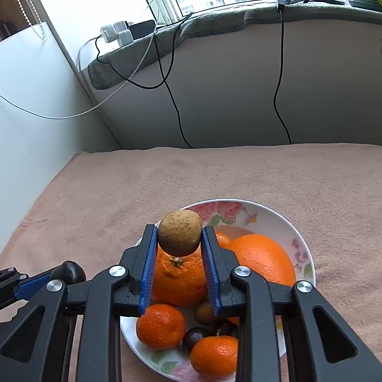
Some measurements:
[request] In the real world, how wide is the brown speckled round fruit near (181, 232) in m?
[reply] About 0.025 m.
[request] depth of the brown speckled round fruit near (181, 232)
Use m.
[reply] About 0.111 m.
